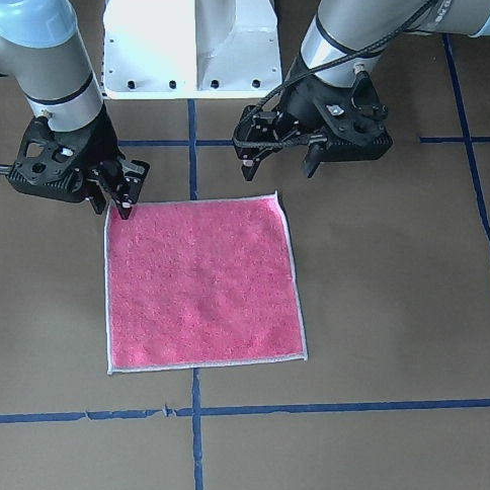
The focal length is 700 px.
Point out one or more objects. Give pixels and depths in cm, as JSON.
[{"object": "white mounting post", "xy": [172, 27], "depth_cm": 100.4}]
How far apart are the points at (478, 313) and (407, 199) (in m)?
0.190
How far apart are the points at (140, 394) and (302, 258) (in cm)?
28.0
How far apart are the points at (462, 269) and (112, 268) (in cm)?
46.1
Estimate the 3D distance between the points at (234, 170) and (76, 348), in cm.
33.4
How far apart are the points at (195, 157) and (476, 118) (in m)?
0.422
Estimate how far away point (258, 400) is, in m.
0.845
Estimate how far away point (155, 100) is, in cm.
102.4
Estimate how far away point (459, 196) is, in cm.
97.6
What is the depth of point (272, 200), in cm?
95.4
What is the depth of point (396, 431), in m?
0.838
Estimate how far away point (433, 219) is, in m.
0.964
